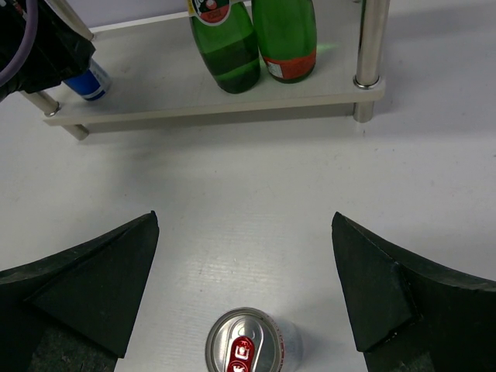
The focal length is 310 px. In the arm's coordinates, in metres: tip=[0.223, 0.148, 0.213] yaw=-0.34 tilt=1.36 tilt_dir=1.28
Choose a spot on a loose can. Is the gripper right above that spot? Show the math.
Loose can: at (246, 349)
Spot straight below the gripper: (301, 287)
Error right in the picture ≈ -0.021 m
Error up in the picture ≈ -0.056 m
Picture right, in the arm's axes = (cos(yaw), sin(yaw)) = (cos(-0.34), sin(-0.34)) = (0.943, -0.333)
Picture up, in the arm's axes = (-sin(yaw), cos(yaw)) = (0.333, 0.943)
Move = error right · picture right + error up · picture up = -0.021 · (0.943, -0.333) + (-0.056) · (0.333, 0.943) = (-0.038, -0.046) m
New position = tip + move = (0.223, 0.148) + (-0.038, -0.046) = (0.185, 0.102) m
Length of the move = √((-0.038)² + (-0.046)²) = 0.060 m
Lined up (within 0.02 m)? 0.060 ≥ 0.02, so no
